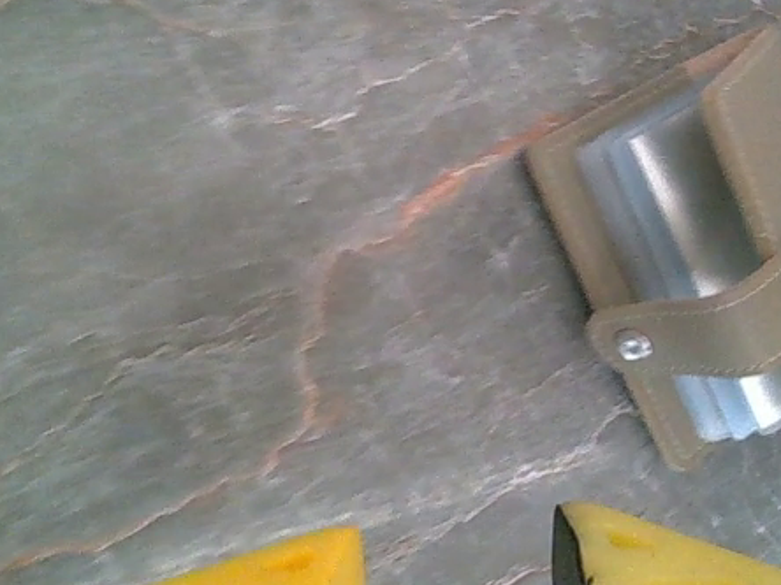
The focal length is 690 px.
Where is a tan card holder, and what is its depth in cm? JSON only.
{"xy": [700, 213], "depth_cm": 18.2}
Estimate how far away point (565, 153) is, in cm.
19.0
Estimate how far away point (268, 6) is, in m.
0.166
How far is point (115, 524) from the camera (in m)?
0.164
